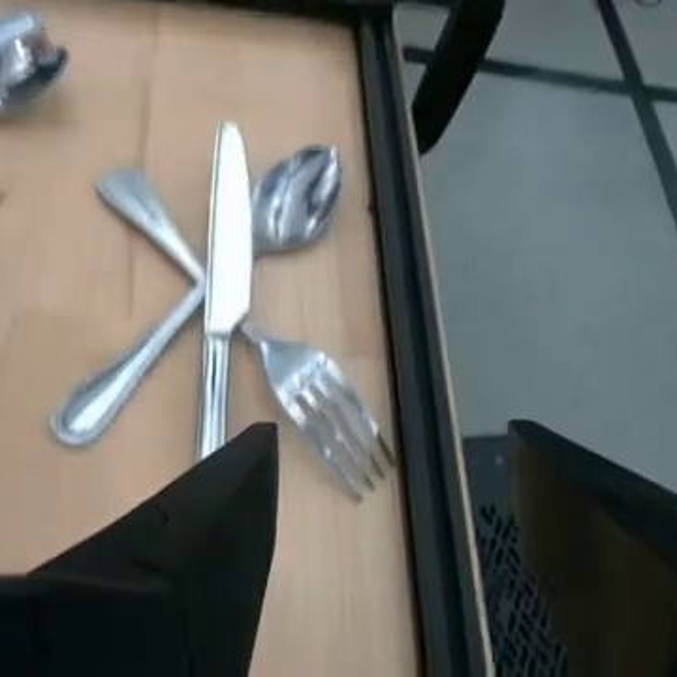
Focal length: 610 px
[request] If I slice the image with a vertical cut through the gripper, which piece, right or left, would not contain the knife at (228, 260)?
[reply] right
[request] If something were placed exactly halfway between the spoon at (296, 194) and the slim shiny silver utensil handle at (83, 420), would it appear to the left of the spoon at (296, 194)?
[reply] yes
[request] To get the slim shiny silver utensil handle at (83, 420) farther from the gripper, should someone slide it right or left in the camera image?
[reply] left
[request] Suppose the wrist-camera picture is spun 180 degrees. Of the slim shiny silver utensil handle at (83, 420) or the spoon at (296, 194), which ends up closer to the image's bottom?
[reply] the spoon
